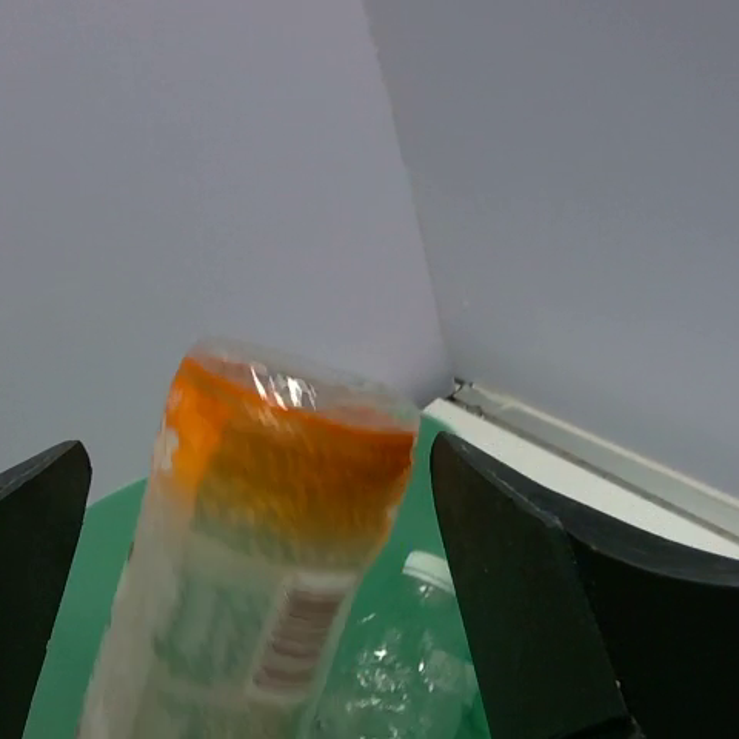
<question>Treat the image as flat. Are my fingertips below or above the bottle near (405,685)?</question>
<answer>above</answer>
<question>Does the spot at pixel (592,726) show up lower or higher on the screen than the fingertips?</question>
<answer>lower</answer>
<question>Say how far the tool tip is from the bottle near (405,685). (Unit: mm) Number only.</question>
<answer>186</answer>
